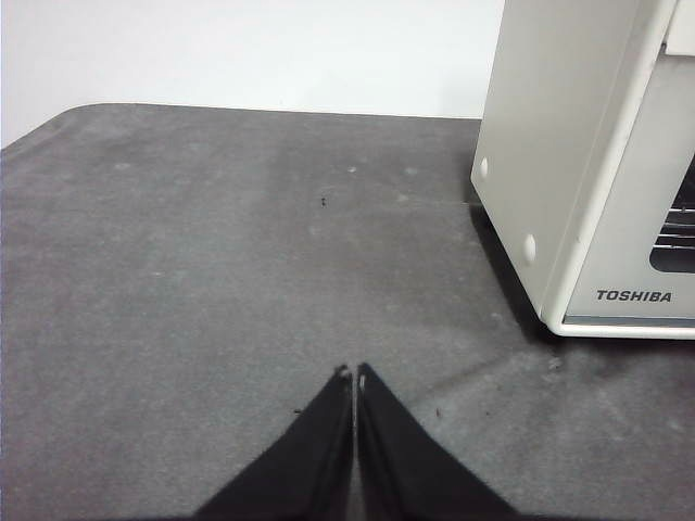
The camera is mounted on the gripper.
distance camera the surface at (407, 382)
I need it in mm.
It's about 276 mm away.
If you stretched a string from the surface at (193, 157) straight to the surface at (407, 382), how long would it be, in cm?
Straight line: 37.7 cm.
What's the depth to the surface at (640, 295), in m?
Estimated at 0.264 m.
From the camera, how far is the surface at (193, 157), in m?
Looks like 0.537 m.
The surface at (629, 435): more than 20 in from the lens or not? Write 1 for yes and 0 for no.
0
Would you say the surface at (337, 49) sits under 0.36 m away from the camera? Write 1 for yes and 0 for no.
0
